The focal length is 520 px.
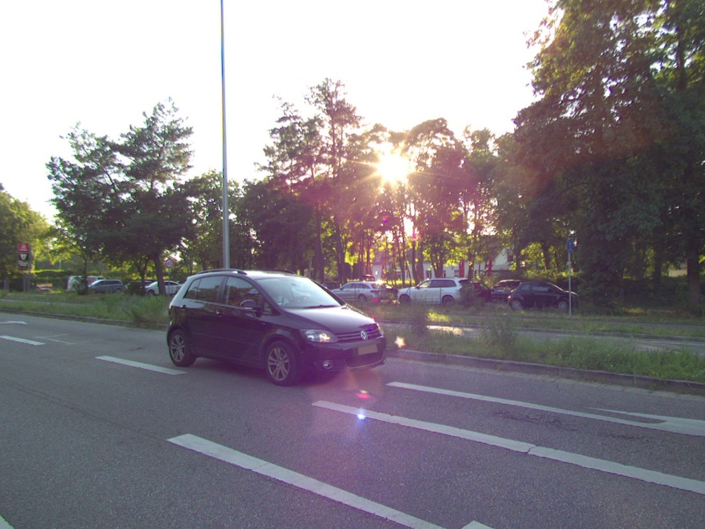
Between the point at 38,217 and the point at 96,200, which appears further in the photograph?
the point at 38,217

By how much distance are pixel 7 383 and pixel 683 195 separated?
72.3ft

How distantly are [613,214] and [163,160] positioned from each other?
30831mm

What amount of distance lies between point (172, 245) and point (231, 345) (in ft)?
119

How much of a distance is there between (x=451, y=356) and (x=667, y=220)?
17089 mm

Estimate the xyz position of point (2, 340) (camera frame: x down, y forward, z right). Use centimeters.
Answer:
(185, 1325, -869)

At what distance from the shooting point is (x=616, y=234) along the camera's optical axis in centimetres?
1943

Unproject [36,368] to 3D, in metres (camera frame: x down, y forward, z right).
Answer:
(1.71, 8.96, -5.33)

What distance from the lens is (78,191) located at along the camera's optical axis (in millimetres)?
36965

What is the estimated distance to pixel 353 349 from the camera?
6.99 metres

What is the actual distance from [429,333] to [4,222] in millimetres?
74227

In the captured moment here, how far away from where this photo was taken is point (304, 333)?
23.0 ft

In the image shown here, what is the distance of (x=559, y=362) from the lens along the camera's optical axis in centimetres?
750

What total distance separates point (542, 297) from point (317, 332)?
67.3 feet

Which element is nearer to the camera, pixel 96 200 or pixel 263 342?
pixel 263 342

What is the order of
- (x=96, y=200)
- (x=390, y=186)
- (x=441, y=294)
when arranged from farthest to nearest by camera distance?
(x=390, y=186) > (x=96, y=200) > (x=441, y=294)

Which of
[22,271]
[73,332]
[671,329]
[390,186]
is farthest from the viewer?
[22,271]

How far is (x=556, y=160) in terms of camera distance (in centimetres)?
2054

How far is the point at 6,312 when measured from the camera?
23.8m

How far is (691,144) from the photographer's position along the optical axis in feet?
65.1

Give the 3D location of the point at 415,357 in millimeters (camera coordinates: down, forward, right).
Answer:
(1589, 9037, 1110)

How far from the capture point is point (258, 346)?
738cm

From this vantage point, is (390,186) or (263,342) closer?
(263,342)
